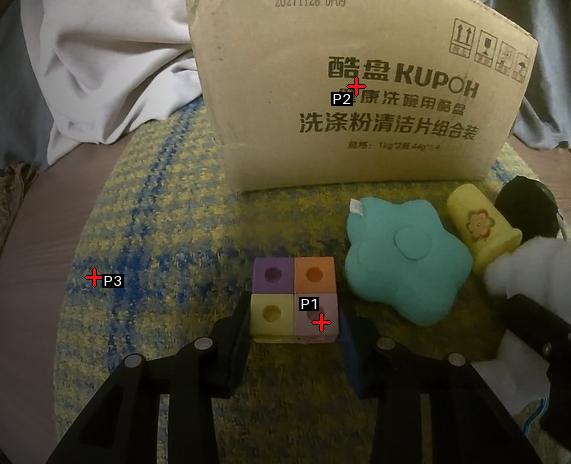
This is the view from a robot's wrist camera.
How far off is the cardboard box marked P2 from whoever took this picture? Approx. 0.111m
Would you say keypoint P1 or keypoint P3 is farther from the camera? Keypoint P3
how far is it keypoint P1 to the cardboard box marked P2 Approx. 0.120m
